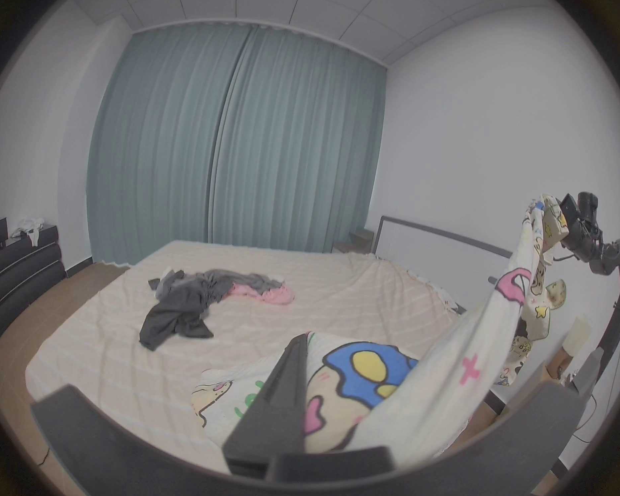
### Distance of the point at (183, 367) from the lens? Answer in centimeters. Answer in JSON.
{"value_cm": 34.1}

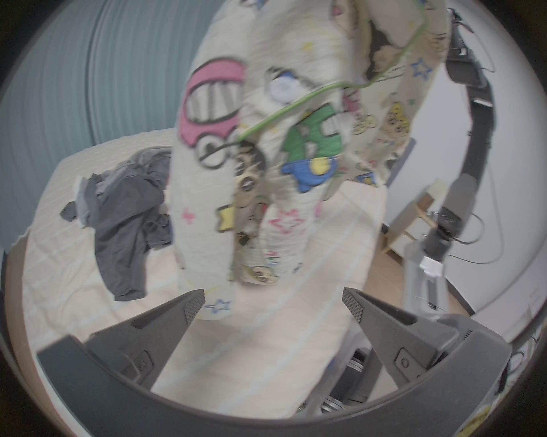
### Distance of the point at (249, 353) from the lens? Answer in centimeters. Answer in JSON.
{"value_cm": 17.9}

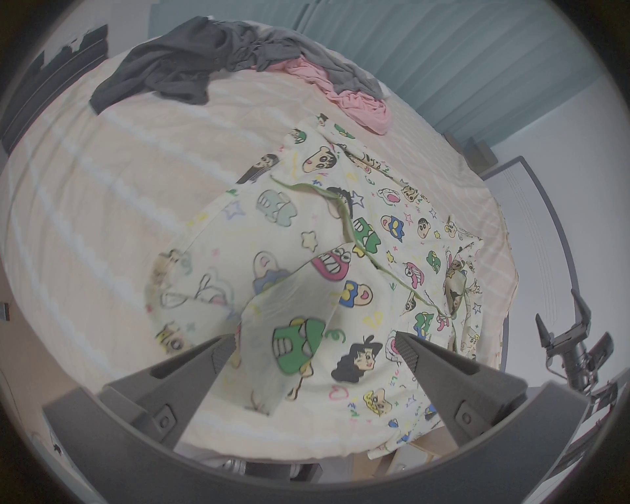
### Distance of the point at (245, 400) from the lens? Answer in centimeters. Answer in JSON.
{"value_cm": 11.7}

